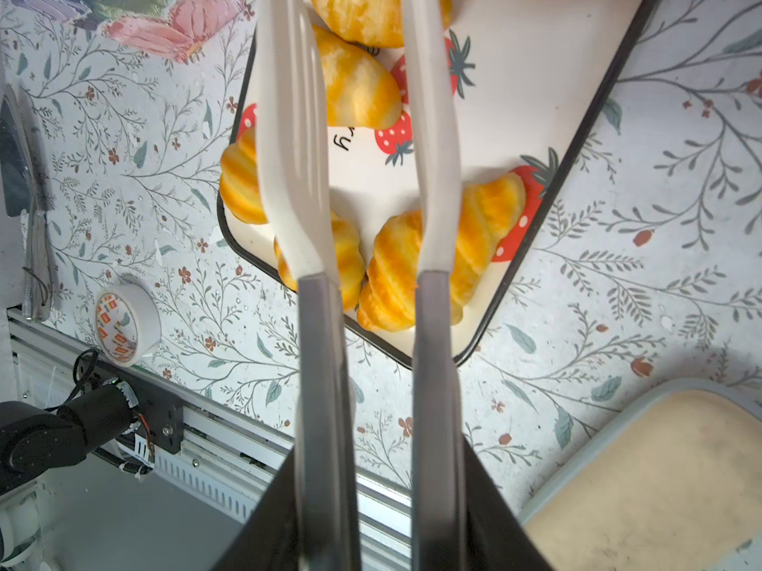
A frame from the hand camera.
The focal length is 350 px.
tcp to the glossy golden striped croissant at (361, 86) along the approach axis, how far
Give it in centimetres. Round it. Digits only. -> 20
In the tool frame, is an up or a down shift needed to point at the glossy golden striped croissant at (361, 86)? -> up
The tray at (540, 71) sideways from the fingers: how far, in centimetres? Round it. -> 10 to the right
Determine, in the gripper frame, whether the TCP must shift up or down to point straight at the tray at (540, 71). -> up
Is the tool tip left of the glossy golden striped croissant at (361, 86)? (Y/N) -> N
